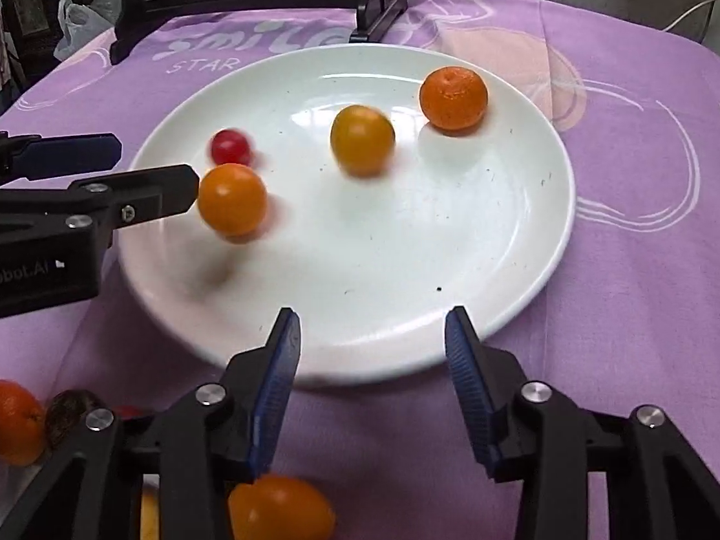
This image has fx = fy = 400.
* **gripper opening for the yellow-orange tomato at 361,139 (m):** 0.038
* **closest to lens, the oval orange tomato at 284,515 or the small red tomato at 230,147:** oval orange tomato
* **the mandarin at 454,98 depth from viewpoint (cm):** 23.3
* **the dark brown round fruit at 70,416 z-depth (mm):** 126
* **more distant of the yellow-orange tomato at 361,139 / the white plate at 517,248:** yellow-orange tomato
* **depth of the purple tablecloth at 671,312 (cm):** 15.7
